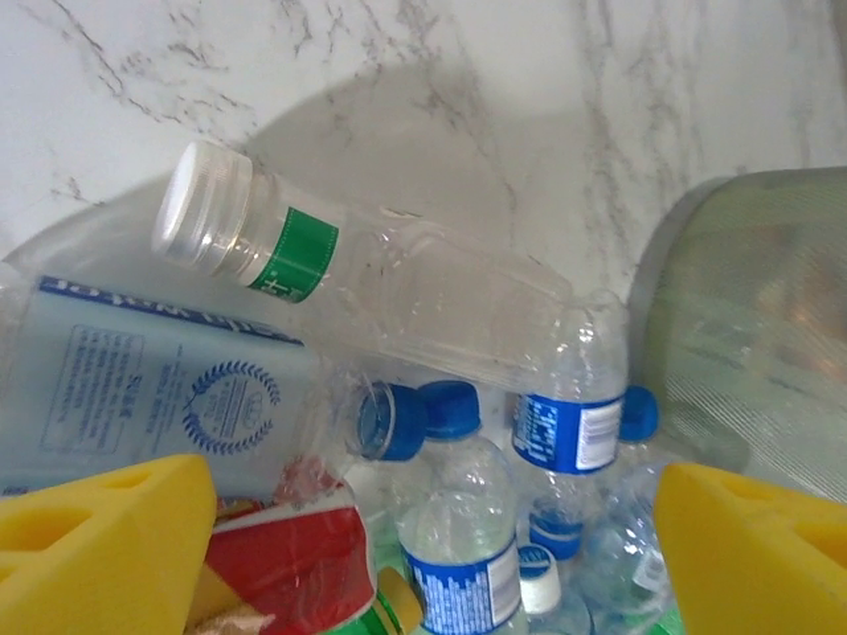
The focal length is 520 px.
Someone behind the camera has a finger on the pale blue-printed bottle @ x=146, y=397. Should I tell them to slide it left or right to reach the blue-label bottle @ x=496, y=536?
A: left B: right
=> B
With only the camera's flash as light, would the pale blue-printed bottle @ x=146, y=397 receive more flash light than the blue-label bottle @ x=496, y=536?
A: yes B: no
=> A
After rotating the image 180 degrees, is the blue-label bottle @ x=496, y=536 on the left or right of the pale blue-printed bottle @ x=146, y=397?
A: right B: left
=> B
